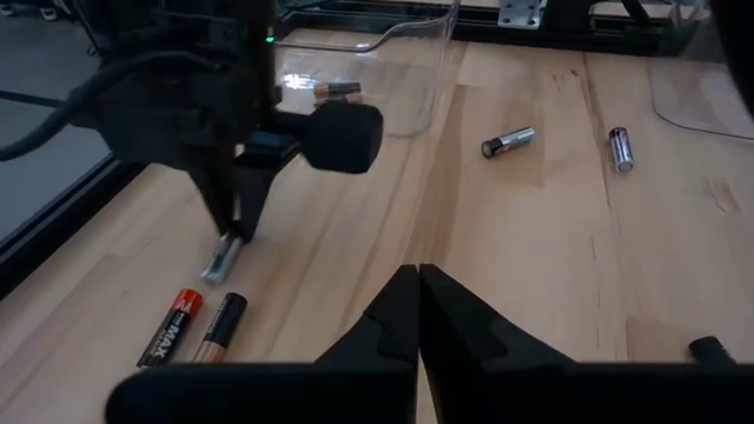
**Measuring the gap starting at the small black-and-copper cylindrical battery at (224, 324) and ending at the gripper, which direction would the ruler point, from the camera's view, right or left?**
right

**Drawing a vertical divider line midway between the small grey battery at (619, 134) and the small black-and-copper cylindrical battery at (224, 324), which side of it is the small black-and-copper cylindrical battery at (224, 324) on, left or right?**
left

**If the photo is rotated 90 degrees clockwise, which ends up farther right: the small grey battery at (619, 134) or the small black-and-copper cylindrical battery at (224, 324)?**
the small grey battery

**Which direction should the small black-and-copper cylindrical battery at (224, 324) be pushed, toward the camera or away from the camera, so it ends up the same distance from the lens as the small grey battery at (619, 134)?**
away from the camera

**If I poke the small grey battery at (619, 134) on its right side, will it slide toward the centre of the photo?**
yes

